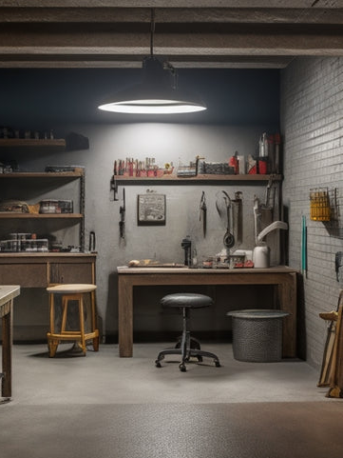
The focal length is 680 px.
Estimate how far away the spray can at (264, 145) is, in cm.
800.8
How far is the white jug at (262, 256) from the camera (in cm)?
754.3
